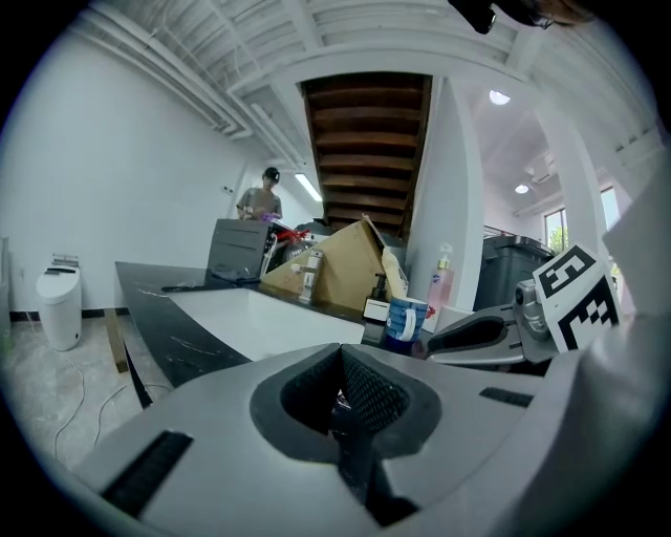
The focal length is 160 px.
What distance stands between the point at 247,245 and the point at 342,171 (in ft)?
5.55

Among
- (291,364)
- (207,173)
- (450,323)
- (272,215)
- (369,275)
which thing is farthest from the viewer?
(207,173)

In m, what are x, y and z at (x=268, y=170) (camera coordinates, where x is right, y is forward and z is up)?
(-0.760, 1.514, 1.056)

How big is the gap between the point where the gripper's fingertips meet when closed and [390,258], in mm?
241

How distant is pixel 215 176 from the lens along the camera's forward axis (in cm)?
170.4

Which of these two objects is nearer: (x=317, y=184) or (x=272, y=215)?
(x=272, y=215)

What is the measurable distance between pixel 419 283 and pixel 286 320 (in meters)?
1.25

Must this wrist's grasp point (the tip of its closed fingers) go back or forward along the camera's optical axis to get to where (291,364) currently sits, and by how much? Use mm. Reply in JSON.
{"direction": "back", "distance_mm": 36}

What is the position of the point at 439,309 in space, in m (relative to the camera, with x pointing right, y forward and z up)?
(0.285, 0.392, -0.123)

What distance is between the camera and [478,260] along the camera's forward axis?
1.990ft

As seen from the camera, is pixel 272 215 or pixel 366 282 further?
pixel 272 215

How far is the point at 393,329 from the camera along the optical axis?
0.957ft

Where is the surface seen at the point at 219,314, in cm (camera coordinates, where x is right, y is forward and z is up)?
(-34.3, 38.8, -14.0)

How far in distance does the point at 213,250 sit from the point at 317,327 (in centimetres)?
95.9

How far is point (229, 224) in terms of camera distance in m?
0.89

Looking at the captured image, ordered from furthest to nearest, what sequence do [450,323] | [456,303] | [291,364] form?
[456,303] → [450,323] → [291,364]

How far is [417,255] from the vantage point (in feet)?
5.31

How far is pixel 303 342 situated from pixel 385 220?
2.25 m

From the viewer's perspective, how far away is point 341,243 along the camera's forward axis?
535 millimetres

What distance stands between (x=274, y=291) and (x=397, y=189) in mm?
1948

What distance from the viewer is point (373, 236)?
19.75 inches

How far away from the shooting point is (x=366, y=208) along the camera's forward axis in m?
2.33

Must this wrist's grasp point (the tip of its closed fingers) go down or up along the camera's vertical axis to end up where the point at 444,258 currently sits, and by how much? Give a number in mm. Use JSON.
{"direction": "up", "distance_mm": 76}

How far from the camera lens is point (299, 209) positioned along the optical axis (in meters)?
3.89

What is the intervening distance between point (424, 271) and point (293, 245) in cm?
109.8

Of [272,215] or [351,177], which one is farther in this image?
[351,177]

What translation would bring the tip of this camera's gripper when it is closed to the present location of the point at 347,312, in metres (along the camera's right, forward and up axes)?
(0.023, 0.382, -0.093)
